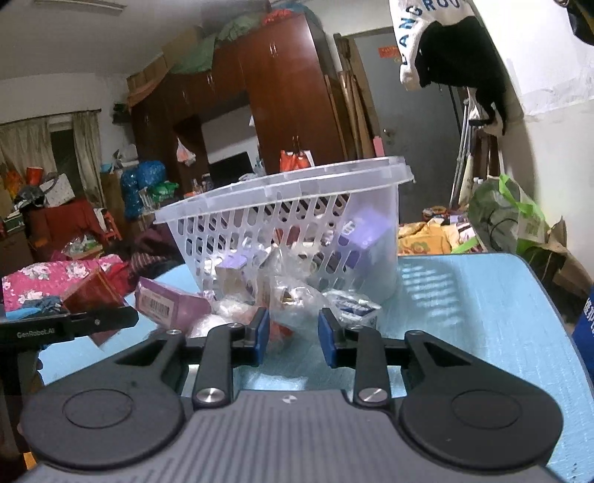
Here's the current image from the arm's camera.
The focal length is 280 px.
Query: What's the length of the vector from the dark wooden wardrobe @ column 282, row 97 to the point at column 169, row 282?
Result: I get 2.3m.
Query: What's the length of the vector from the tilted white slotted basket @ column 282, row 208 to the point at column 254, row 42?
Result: I get 2.8m.
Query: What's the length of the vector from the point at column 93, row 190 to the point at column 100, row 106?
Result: I get 1.3m.
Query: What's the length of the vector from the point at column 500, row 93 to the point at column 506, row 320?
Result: I get 1.2m.
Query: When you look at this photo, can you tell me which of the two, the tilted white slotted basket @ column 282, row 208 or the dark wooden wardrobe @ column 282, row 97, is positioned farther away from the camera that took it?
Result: The dark wooden wardrobe lies farther out.
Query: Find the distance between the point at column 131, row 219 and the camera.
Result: Estimated at 3.1m.
